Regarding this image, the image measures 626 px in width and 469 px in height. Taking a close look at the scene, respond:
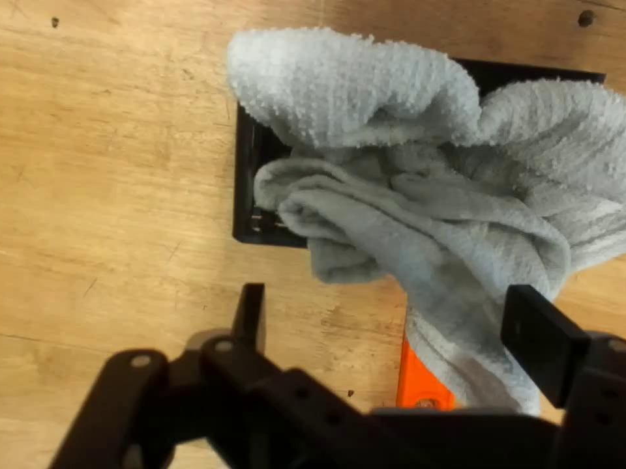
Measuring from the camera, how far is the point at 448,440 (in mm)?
89

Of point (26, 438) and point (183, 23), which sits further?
point (26, 438)

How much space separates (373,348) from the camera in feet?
1.219

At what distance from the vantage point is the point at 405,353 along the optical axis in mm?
364

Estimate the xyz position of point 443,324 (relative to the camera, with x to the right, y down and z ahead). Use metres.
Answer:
(0.047, 0.032, 0.174)

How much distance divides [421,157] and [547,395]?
0.107 meters

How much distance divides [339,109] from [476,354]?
100 mm

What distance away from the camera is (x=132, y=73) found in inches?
11.64

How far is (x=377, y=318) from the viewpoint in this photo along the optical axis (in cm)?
36.3

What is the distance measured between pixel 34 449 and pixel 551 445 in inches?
17.09

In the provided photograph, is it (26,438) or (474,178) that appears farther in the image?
(26,438)

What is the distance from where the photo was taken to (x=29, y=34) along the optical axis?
0.286 meters

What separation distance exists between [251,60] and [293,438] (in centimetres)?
11.6

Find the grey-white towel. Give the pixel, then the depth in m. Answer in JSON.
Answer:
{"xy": [450, 215], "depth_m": 0.180}

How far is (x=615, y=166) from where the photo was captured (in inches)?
6.54

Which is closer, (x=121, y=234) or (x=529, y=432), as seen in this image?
(x=529, y=432)

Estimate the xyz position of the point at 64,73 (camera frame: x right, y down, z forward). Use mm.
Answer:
(-155, -101, 294)

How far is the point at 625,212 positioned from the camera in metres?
0.185
